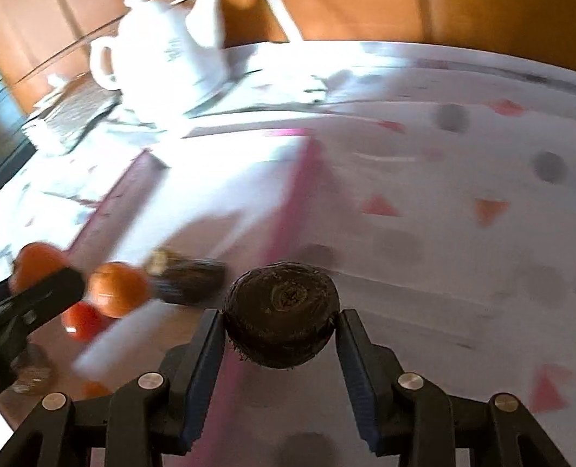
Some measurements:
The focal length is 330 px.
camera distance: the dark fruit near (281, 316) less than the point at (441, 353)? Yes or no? Yes.
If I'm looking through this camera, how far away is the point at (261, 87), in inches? Estimated at 16.3in.
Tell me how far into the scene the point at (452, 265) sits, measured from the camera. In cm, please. Depth: 19.2cm.
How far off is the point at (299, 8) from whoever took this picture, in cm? Its depth is about 39.7cm.
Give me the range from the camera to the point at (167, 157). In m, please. 0.331m.
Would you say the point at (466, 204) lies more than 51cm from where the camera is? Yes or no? No.
